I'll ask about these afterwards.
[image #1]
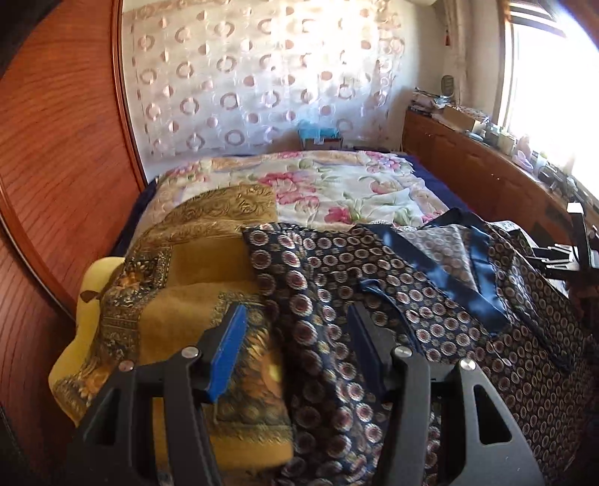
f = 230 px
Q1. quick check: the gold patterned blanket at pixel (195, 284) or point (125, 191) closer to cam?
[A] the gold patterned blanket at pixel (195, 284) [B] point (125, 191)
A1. A

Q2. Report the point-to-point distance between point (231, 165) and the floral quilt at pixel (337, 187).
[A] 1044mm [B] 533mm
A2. B

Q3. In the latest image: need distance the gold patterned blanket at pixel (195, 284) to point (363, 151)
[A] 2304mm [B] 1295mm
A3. B

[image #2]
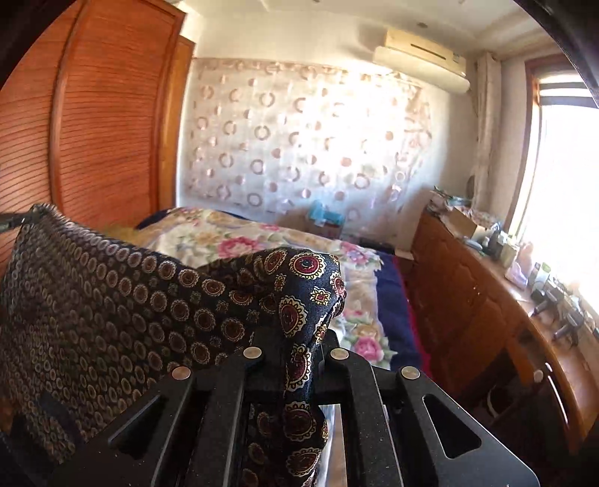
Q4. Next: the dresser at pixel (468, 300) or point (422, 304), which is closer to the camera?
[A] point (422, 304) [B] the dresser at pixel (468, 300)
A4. B

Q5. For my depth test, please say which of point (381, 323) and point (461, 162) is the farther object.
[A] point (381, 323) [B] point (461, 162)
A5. B

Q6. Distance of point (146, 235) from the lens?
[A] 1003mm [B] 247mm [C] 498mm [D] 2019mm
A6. A

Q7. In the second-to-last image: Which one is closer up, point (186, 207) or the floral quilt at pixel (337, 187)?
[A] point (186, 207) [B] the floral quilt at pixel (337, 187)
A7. A

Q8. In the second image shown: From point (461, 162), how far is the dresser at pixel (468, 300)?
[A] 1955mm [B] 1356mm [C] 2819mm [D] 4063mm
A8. B

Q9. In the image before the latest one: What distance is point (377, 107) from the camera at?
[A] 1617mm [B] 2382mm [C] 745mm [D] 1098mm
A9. A

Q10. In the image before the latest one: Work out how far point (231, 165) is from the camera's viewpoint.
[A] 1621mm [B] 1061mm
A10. B

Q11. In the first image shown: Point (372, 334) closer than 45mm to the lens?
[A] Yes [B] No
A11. B

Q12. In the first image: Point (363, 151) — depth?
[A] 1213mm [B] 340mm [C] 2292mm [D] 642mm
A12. A

